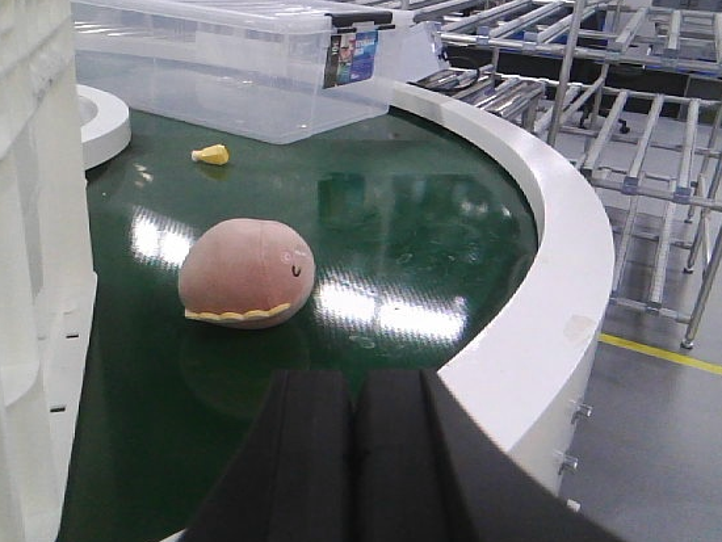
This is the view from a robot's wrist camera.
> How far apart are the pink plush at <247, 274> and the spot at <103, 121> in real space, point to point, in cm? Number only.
48.1
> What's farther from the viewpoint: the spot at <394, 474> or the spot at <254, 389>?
spot at <254, 389>
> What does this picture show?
It shows a pink plush toy on a glossy green surface with a white rim, seen from just behind a dark gripper.
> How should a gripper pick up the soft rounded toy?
Gently, with a light squeeze around its sides.
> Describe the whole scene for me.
A pink plush toy rests on a shiny dark green surface with a curved white border, and a small yellow object lies farther back. A clear plastic bin sits behind them, and metal racks stand on a grey floor to the right. Dark gripper fingers show at the bottom edge.
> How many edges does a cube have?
A cube has 12 edges.
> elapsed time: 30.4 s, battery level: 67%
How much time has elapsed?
The elapsed time is 30.4 s.
